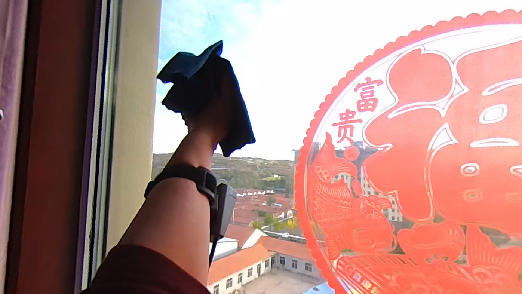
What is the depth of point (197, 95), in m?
0.36
